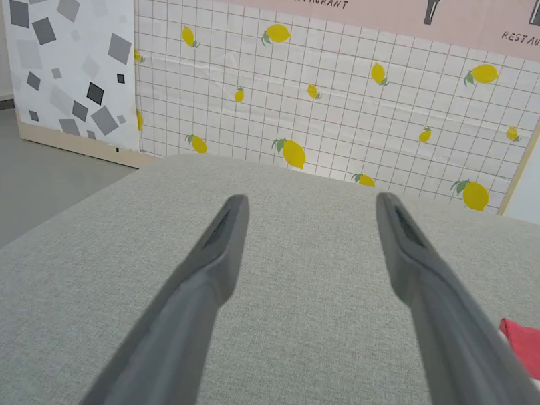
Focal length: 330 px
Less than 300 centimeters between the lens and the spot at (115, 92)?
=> Yes
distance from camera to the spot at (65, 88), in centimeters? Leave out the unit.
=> 125.2
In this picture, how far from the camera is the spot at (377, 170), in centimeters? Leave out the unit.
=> 102.9
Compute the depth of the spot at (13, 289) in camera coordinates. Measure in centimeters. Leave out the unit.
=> 29.8
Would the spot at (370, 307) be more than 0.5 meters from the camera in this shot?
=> No
